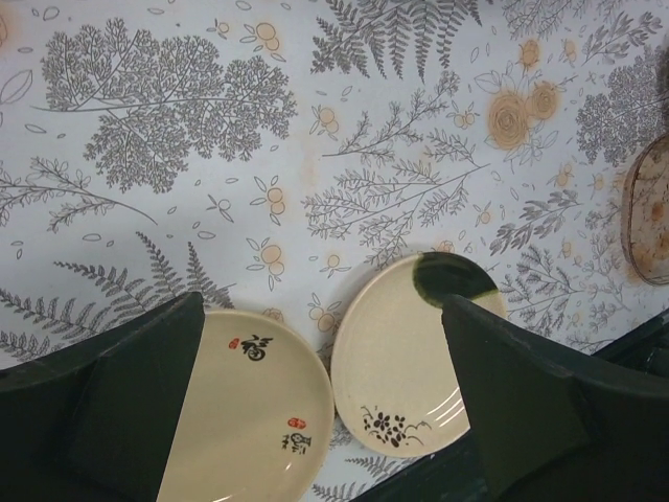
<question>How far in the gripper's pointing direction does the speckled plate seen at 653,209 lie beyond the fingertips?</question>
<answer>21.0cm</answer>
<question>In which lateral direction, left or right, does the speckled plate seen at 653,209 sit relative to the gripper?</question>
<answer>Right</answer>
